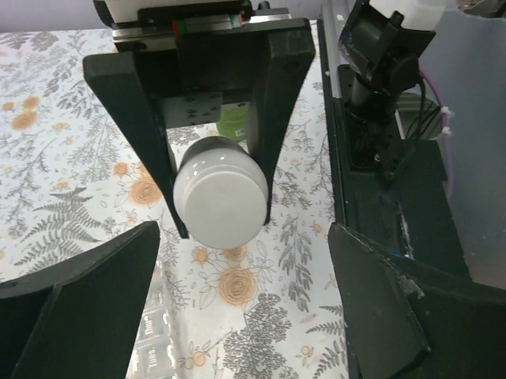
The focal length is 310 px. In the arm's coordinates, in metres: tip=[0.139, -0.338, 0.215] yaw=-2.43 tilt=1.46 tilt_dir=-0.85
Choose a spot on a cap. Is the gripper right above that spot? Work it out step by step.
Cap: pixel (222, 200)
Where the gripper would land: (243, 229)
Gap right in the picture ≈ -0.008 m
Gap up in the picture ≈ 0.006 m
Picture right, in the arm's axes = (cos(yaw), sin(yaw)) = (cos(-2.43), sin(-2.43)) = (-0.757, -0.653)
Picture up, in the arm's axes = (-sin(yaw), cos(yaw)) = (0.653, -0.757)
Move = gap right · picture right + gap up · picture up = -0.008 · (-0.757, -0.653) + 0.006 · (0.653, -0.757) = (0.010, 0.001) m
Goal = tip + move = (0.139, -0.338) + (0.010, 0.001) = (0.149, -0.337) m
Distance to move = √(0.010² + 0.001²) = 0.010 m
Lined up (within 0.02 m)? 0.010 < 0.02, so yes
